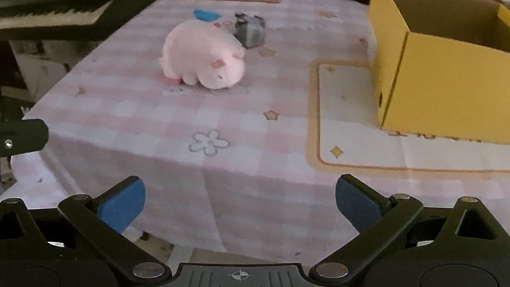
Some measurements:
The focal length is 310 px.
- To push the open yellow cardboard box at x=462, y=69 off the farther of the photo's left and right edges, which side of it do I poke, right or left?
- Right
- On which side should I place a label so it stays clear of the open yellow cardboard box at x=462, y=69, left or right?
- Left
